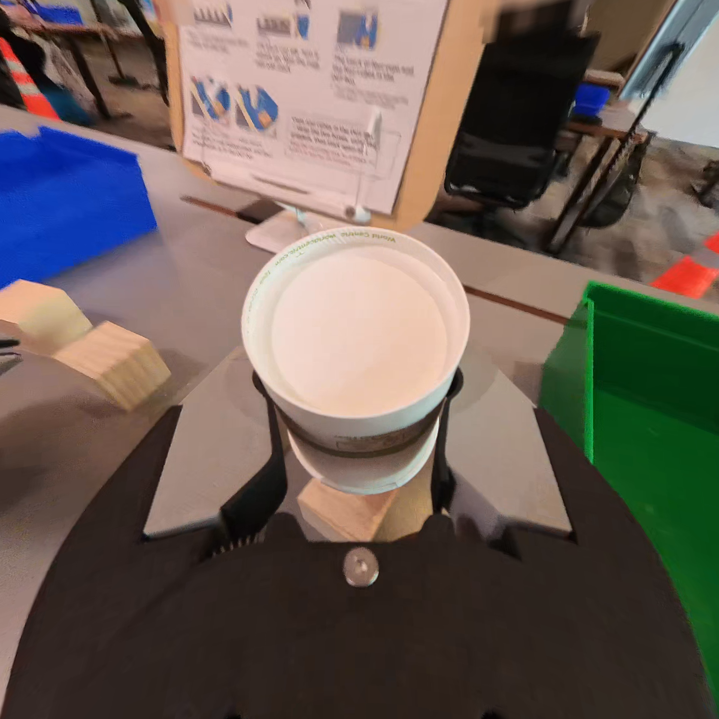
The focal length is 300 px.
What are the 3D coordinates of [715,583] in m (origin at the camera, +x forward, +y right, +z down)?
(0.217, 0.256, 0.161)

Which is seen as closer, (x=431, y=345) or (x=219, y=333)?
(x=431, y=345)

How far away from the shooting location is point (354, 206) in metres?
0.317

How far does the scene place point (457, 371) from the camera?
0.105m

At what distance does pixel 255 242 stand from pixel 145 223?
17.0cm

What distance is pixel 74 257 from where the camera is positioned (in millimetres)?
400

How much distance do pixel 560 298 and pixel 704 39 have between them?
6782 mm

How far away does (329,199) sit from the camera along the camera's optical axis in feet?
1.072

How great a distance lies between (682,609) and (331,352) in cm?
8.1

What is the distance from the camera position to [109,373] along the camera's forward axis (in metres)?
0.245

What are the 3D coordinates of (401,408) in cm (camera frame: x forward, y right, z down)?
(7.5, 1.0, 1.2)

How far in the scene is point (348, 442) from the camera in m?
0.087

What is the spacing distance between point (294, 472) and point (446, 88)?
0.356 m

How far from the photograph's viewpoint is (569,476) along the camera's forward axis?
69 millimetres

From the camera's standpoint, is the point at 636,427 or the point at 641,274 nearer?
the point at 636,427

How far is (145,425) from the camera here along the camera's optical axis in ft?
0.876

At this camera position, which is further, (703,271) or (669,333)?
(703,271)

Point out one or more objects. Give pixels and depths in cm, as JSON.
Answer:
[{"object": "cup", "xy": [356, 351], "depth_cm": 8.3}]
